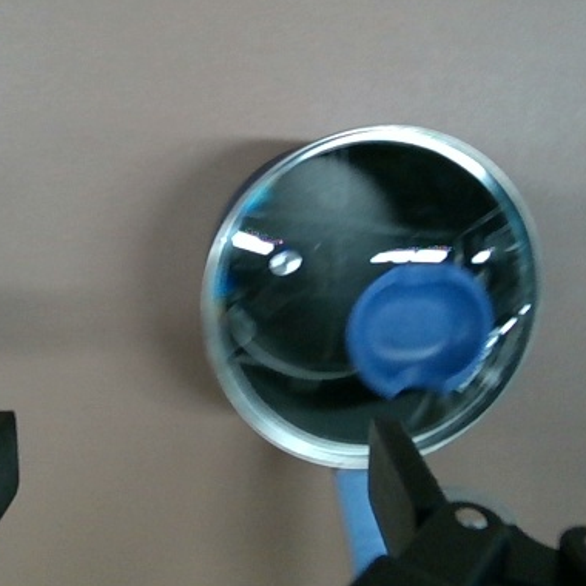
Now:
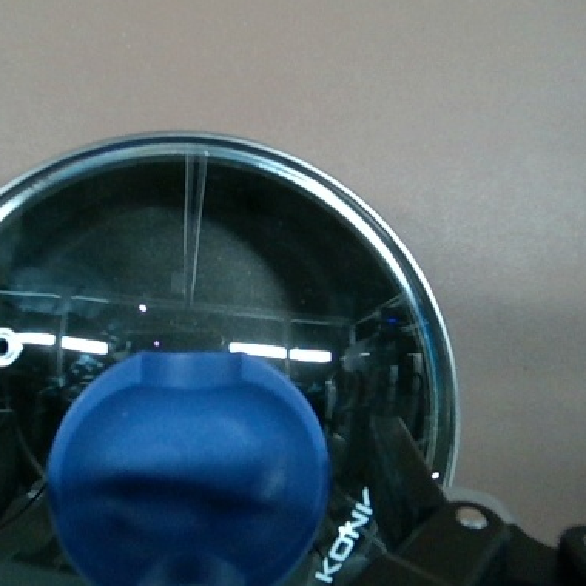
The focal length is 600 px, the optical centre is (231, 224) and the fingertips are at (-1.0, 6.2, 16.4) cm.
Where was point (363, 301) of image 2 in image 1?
[466, 216]
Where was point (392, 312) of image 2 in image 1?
[490, 220]
